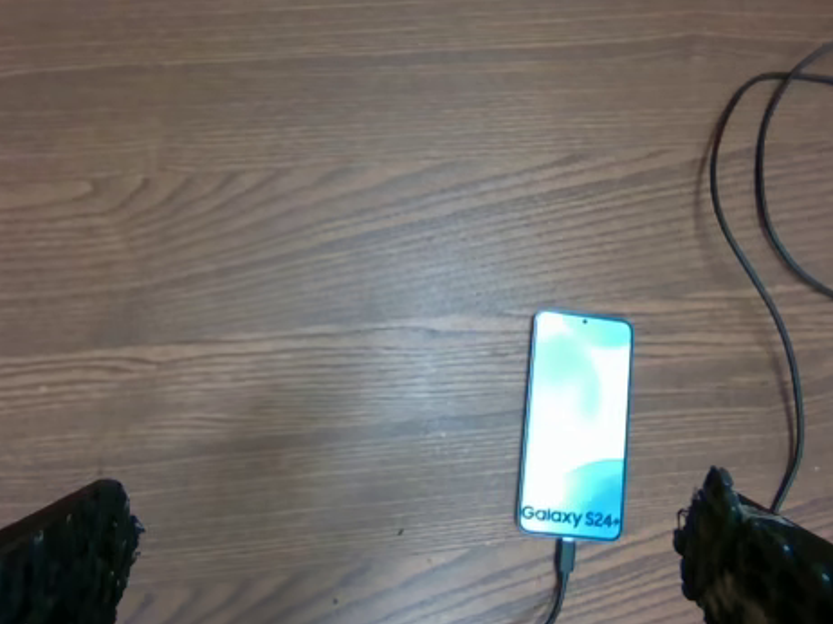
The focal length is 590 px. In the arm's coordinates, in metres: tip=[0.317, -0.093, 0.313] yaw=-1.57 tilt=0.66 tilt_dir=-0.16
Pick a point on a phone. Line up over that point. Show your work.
Phone: at (572, 480)
Where the gripper would land: (359, 443)
Gap right in the image ≈ 0.150 m
Gap up in the image ≈ -0.024 m
Image right, in the arm's axes = (cos(yaw), sin(yaw)) = (cos(-1.57), sin(-1.57)) = (0.001, -1.000)
Image up, in the arm's axes = (-sin(yaw), cos(yaw)) = (1.000, 0.001)
Move = gap right · image right + gap up · image up = 0.150 · (0.001, -1.000) + (-0.024) · (1.000, 0.001) = (-0.024, -0.150) m
New position = tip + move = (0.317, -0.093) + (-0.024, -0.150) = (0.293, -0.243) m
Length of the move = √((-0.024)² + (-0.150)²) = 0.152 m
Already lined up (within 0.02 m)? 0.152 ≥ 0.02, so no
